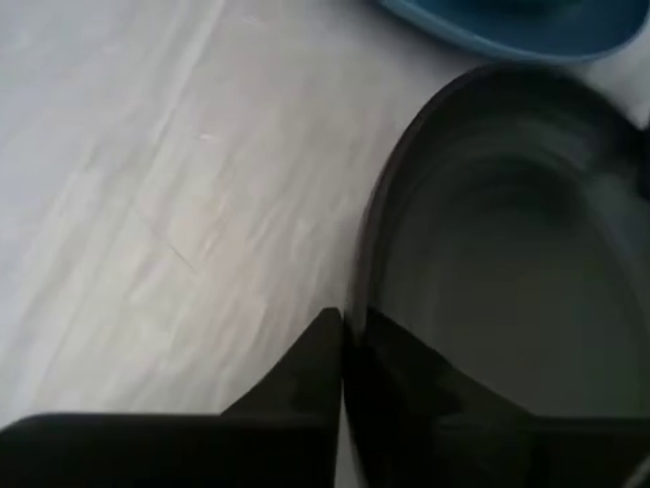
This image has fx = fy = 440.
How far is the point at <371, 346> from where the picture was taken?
Somewhere near 0.084 m.
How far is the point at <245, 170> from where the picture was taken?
Somewhere near 0.159 m.
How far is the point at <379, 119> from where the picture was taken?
Somewhere near 0.188 m.
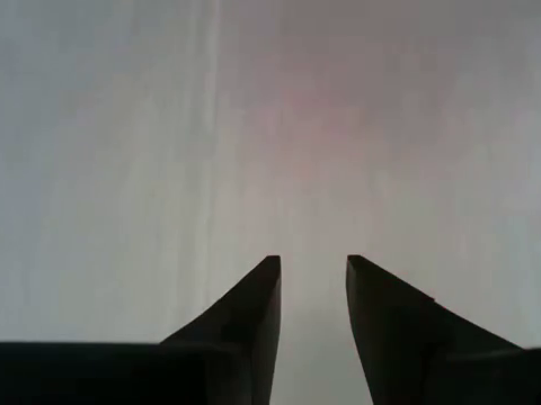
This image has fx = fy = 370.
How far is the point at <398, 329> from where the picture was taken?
Somewhere near 0.069 m.
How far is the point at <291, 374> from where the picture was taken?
Somewhere near 0.182 m.
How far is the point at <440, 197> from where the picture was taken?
Somewhere near 0.206 m.
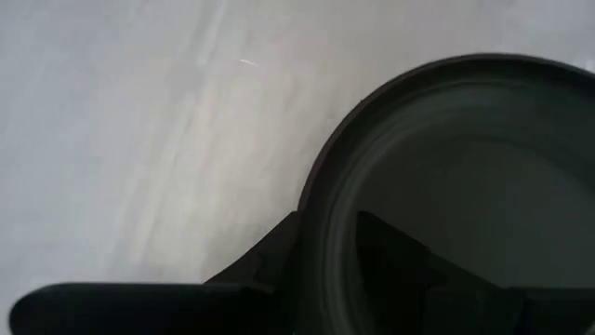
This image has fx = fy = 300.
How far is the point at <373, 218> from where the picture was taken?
Somewhere near 0.098 m.
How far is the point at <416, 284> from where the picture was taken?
Somewhere near 0.061 m.
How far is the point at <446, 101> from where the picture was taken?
Somewhere near 0.147 m.
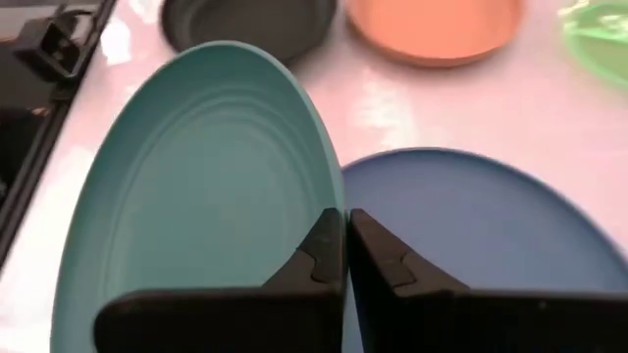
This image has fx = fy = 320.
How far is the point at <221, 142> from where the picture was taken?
Somewhere near 0.166 m.
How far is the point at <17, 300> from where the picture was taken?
Somewhere near 0.249 m.
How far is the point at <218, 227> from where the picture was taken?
Somewhere near 0.157 m.
